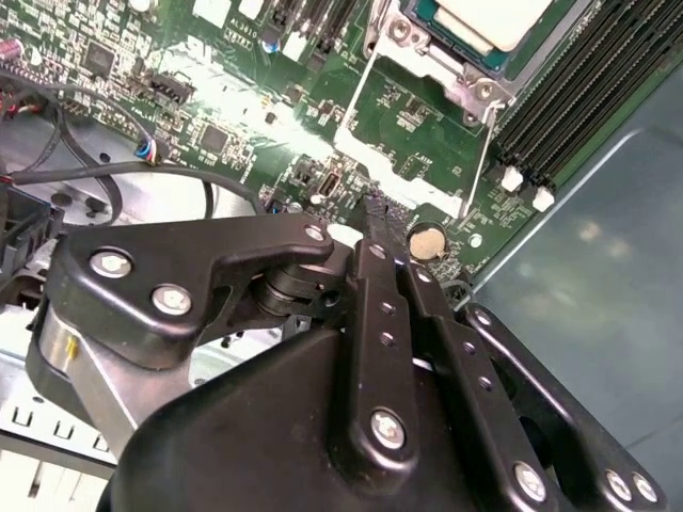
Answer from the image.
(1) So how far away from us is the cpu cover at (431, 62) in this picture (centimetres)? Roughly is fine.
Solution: Maybe 18 centimetres.
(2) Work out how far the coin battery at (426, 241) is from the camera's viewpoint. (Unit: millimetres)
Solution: Depth: 231 millimetres.
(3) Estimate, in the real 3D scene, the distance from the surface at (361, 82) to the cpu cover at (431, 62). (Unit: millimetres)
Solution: Close to 31 millimetres.
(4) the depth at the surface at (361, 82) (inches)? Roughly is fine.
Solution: I'd estimate 7 inches.
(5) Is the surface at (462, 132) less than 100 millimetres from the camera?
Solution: No.
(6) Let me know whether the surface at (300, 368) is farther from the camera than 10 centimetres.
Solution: No.
